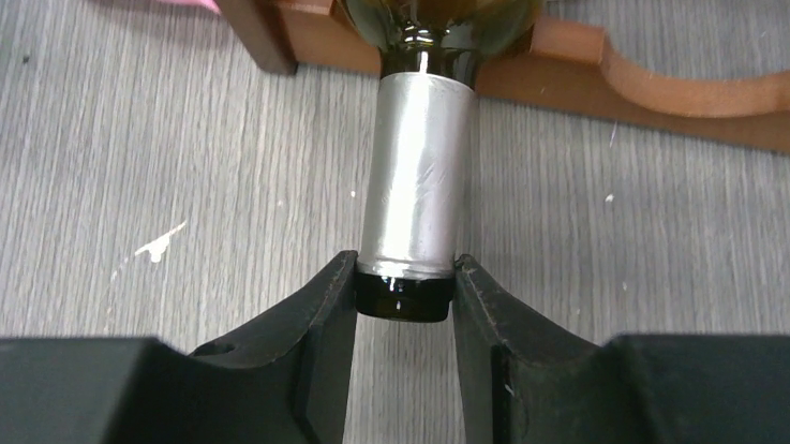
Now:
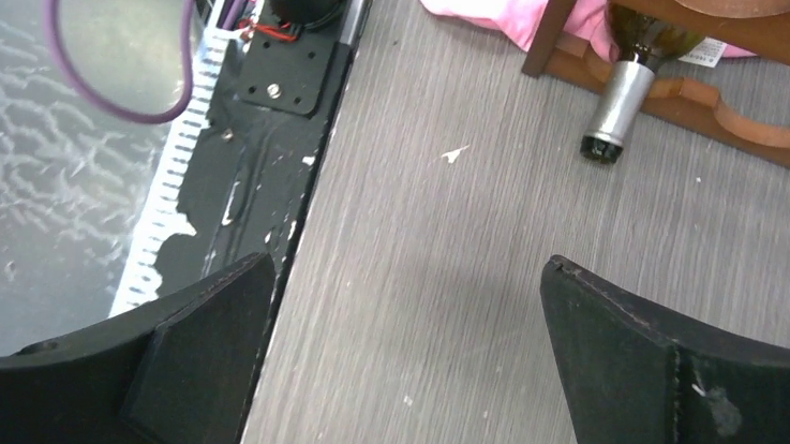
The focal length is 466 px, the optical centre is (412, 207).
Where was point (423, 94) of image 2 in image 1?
[90, 143]
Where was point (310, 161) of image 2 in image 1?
out of view
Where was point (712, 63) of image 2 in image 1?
out of view
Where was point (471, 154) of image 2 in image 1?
[191, 238]
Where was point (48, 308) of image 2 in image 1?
out of view
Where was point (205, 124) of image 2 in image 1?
out of view
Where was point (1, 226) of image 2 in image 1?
out of view
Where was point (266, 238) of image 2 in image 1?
out of view
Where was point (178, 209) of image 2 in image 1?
out of view
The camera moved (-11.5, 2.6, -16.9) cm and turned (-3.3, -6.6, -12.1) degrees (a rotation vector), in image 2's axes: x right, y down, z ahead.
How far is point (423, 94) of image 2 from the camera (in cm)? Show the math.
Match in image 1: (90, 143)
Lens distortion: small
With the camera's turn undone = (90, 143) rotated by (3.3, 6.6, 12.1) degrees = (181, 63)
Shift in x = 181 - 423 = -242 px
Pixels from centre = 181 - 412 = -231 px
Depth = (focal length × move right - pixels from centre × move ahead) / shift = (466 × (-11.5) - (-231) × (-16.9)) / (-242) = (-5359 - 3903.9) / (-242) = -9262.9 / (-242) = 38.3 cm
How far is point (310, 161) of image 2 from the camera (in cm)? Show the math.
Match in image 1: out of view, so can't triangulate
Estimated depth ≈ 37.6 cm
